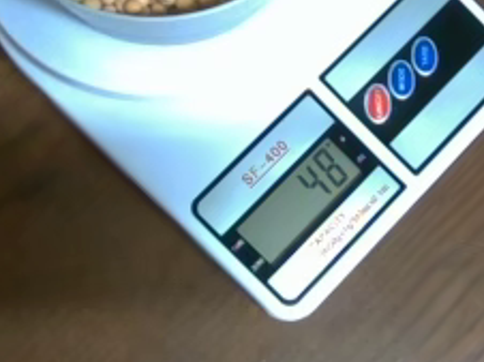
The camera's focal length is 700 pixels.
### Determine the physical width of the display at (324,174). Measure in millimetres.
Looks like 20mm.

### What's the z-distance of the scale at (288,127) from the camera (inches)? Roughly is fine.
The camera is 11in from the scale at (288,127).

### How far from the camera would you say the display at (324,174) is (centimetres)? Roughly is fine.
That's 27cm.

